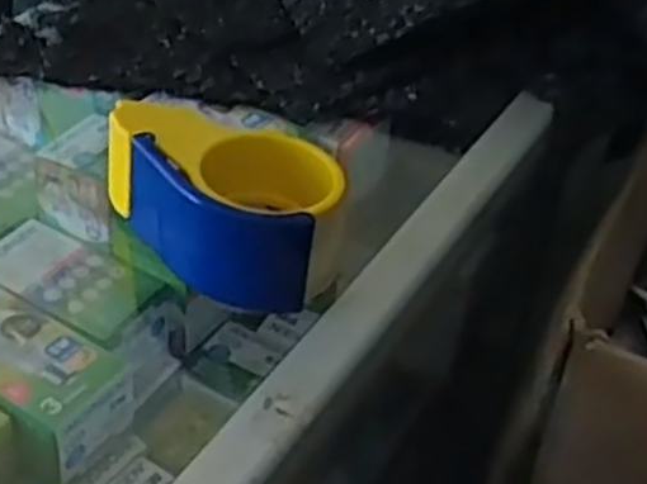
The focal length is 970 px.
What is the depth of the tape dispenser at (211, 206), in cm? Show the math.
Edges: (107, 191), (346, 191)
True size ~ 12.5 cm
Size in pixels = 346 - 107 = 239 px
Distance from the camera = focal length * true size / size in pixels = 970 * 12.5 / 239 = 50.7 cm
